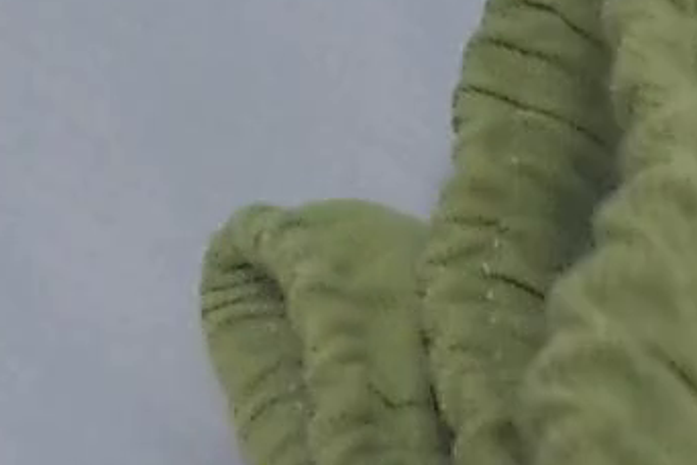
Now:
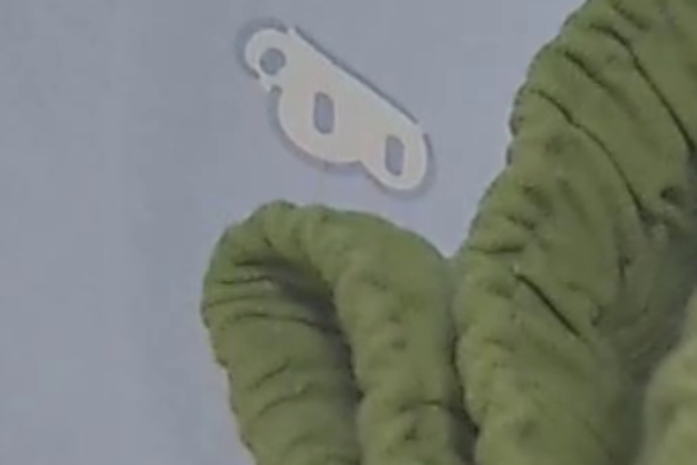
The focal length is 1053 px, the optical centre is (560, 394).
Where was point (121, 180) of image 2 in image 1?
out of view
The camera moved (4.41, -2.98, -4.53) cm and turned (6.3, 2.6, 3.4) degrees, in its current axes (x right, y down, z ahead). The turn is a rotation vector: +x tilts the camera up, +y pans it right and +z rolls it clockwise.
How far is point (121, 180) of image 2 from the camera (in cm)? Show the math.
Same point in image 1: out of view, so can't triangulate
Estimated depth ≈ 18.8 cm
